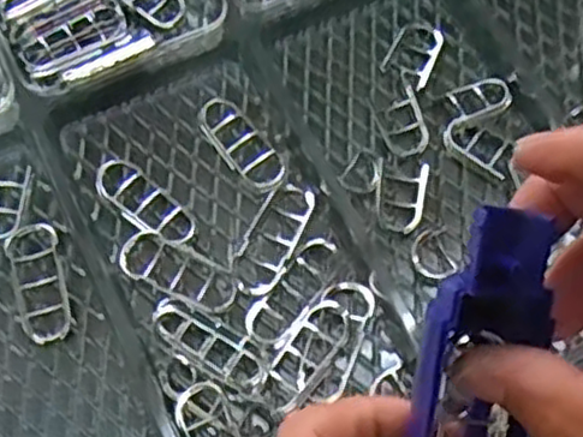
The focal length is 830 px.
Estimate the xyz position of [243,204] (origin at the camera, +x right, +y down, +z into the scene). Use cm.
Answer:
(-2.2, -0.6, 37.3)

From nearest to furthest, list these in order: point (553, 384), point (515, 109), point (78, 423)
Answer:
1. point (553, 384)
2. point (78, 423)
3. point (515, 109)

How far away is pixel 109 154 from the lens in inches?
14.78

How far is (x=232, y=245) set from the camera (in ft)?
1.194

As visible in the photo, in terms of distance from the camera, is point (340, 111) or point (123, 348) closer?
point (123, 348)

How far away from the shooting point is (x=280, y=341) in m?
0.346

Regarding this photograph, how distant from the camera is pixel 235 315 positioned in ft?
1.165

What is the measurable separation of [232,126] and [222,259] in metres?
0.065

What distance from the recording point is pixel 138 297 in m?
0.352

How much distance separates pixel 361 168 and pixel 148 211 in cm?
10.0

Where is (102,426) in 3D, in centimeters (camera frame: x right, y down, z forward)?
(-7.7, 8.5, 33.4)

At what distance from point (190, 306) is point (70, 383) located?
0.193 ft

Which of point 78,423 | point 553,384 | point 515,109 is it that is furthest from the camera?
point 515,109

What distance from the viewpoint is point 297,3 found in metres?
0.411

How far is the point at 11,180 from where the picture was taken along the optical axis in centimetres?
36.6

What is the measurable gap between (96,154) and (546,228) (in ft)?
0.719

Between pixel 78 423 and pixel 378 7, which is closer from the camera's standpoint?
pixel 78 423

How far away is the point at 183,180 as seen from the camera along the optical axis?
1.233 ft

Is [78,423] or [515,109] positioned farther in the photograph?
[515,109]

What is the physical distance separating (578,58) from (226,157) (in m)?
0.179

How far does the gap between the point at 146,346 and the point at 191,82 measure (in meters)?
0.129

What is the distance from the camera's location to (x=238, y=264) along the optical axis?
1.174ft

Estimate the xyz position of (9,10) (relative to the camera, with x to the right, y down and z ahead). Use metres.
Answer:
(-0.134, -0.099, 0.387)
